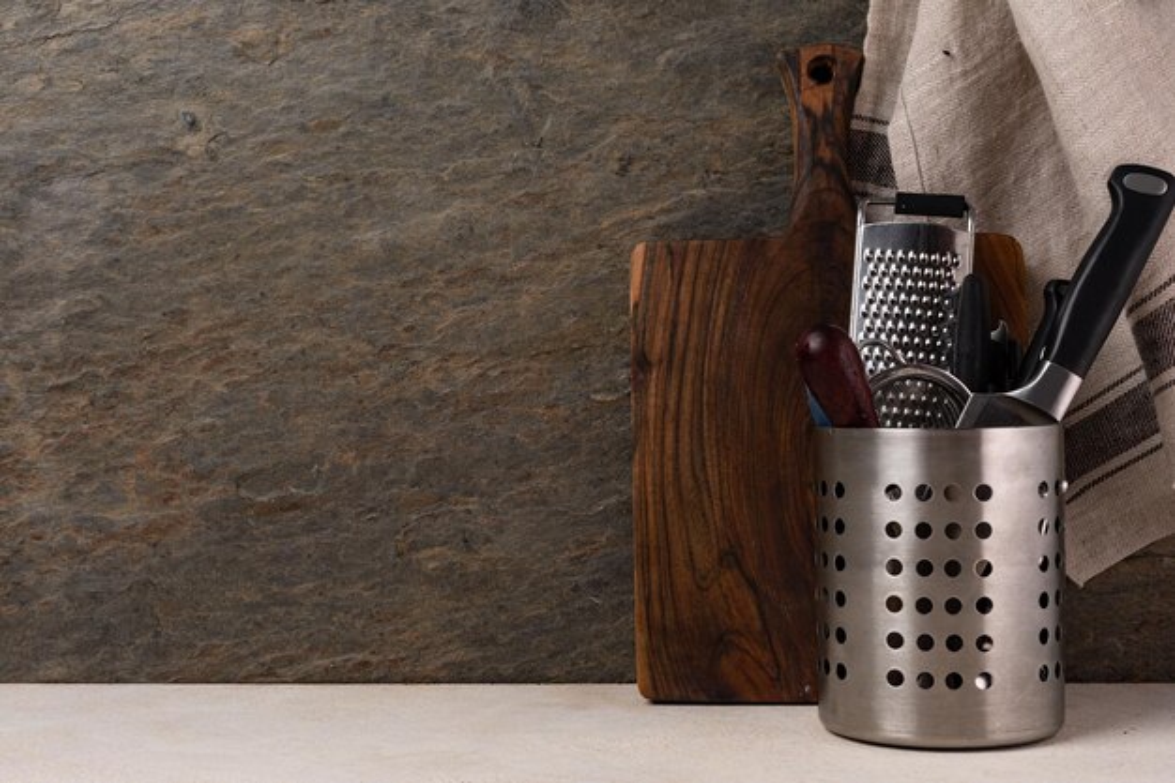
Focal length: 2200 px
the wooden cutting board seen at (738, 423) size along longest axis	36.7 cm
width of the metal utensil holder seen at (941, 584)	12.3 cm
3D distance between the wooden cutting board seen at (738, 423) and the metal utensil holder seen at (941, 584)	17.5 cm
